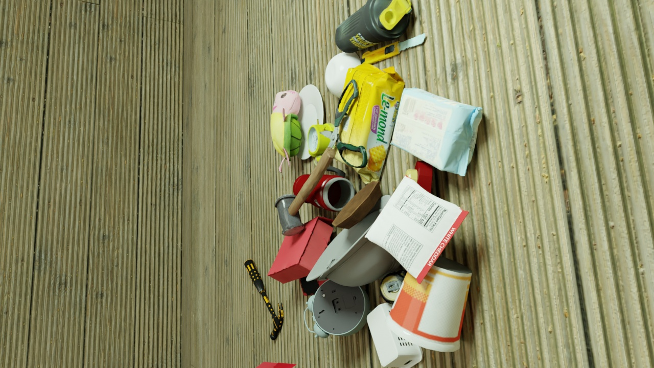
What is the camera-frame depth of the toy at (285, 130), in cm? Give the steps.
Opposite edges: (278, 92), (280, 172)
Physical size across the line of sight ≈ 22.4 cm
Size in the image = √((280 − 278)² + (172 − 92)²) = 80 px
Focal length ≈ 470 px
Distance = focal length × physical size ÷ size in the image = 470 × 22.4 ÷ 80 = 131.6 cm
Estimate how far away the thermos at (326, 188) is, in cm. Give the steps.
Opposite edges: (292, 188), (354, 189)
Physical size across the line of sight ≈ 15.2 cm
Size in the image = √((354 − 292)² + (189 − 188)²) = 62 px
Distance = focal length × physical size ÷ size in the image = 470 × 15.2 ÷ 62 = 115.2 cm
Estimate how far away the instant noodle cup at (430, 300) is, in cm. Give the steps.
Opposite edges: (441, 256), (425, 348)
Physical size across the line of sight ≈ 15.2 cm
Size in the image = √((441 − 425)² + (348 − 256)²) = 93 px
Distance = focal length × physical size ÷ size in the image = 470 × 15.2 ÷ 93 = 76.8 cm
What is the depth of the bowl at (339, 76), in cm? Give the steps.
Opposite edges: (356, 53), (330, 93)
Physical size across the line of sight ≈ 11.4 cm
Size in the image = √((356 − 330)² + (93 − 53)²) = 48 px
Distance = focal length × physical size ÷ size in the image = 470 × 11.4 ÷ 48 = 111.6 cm
